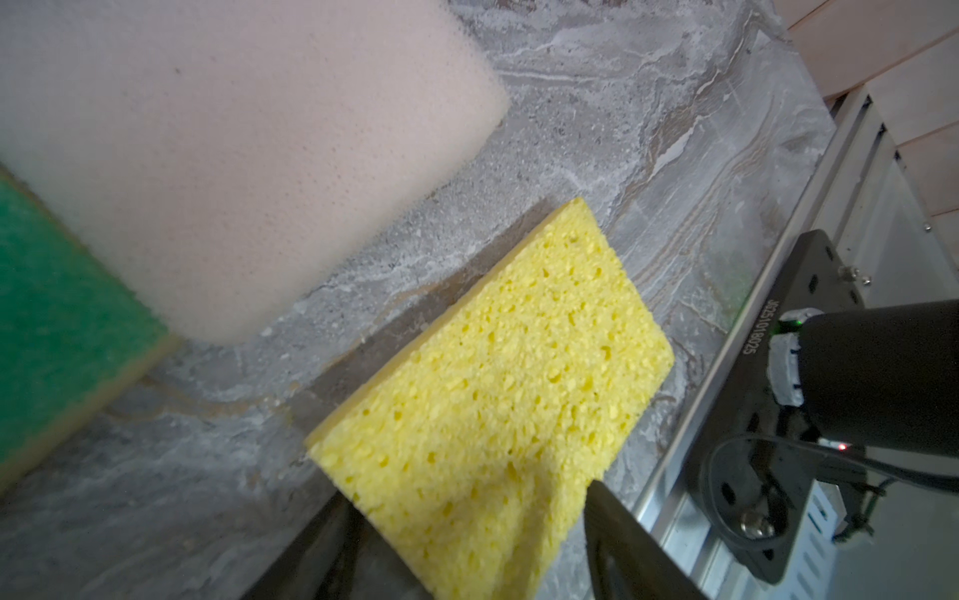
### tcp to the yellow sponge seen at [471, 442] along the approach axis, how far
~7 millimeters

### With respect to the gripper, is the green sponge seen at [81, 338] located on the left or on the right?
left

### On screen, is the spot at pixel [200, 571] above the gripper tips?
no

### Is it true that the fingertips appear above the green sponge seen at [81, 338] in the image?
no

